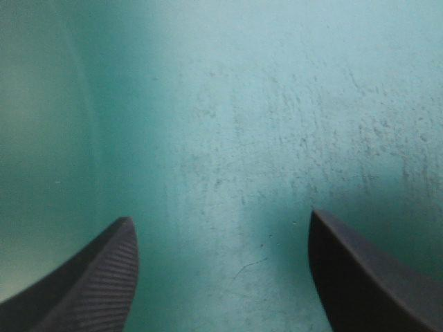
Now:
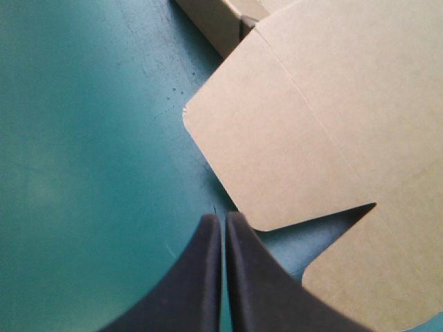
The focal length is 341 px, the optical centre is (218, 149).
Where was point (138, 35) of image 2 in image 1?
[245, 152]
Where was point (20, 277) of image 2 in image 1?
out of view
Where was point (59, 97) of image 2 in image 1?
[147, 205]
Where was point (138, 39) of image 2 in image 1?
[244, 157]
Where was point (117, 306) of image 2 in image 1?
out of view
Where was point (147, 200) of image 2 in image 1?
out of view
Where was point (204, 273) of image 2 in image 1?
on the gripper
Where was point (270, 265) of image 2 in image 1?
on the gripper
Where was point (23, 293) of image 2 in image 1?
out of view
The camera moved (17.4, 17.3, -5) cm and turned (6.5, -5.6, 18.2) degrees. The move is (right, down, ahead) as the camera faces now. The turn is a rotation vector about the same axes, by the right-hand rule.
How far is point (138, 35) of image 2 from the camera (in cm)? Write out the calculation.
Match in image 1: (245, 152)
Lens distortion: small
With the camera's turn undone = (245, 152) rotated by (-6.5, 5.6, -18.2) degrees = (284, 176)
Shift in x = 284 - 138 = 146 px
Pixels from centre = 284 - 218 = 66 px
Depth = (focal length * move right - pixels from centre * move ahead) / shift = (341 * 17.4 - 66 * (-5)) / 146 = (5933.4 - (-330)) / 146 = 6263.4 / 146 = 42.9 cm
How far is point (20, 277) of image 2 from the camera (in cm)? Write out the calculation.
Match in image 1: out of view, so can't triangulate
Depth ~ 32.1 cm
